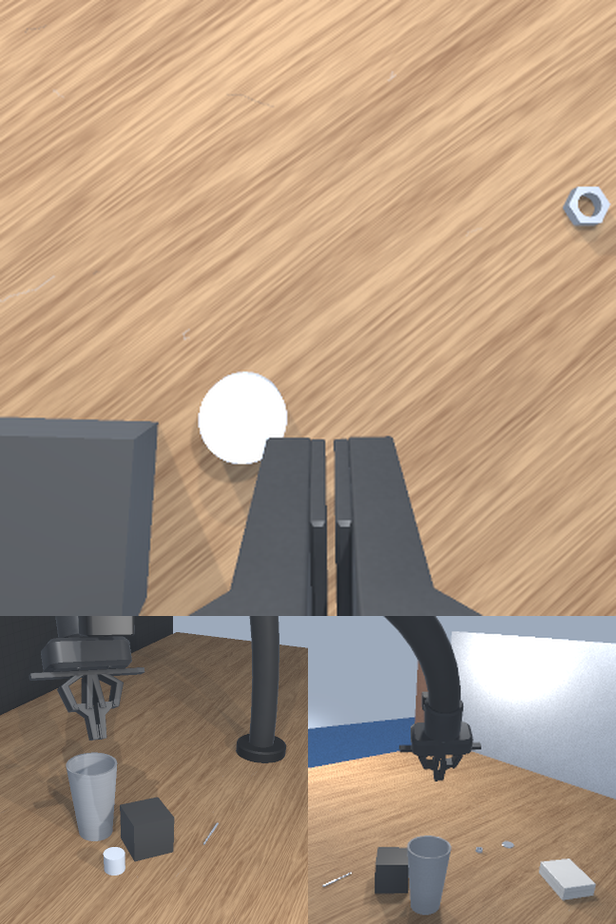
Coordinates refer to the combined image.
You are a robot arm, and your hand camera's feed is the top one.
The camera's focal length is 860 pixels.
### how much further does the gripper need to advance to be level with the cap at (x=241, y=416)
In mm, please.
About 139 mm.

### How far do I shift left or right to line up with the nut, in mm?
Right: 96 mm.

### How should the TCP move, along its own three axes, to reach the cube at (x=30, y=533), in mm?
Left: 77 mm; down: 86 mm; forward: 96 mm.

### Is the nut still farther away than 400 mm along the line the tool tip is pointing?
No.

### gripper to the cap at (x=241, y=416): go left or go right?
Left.

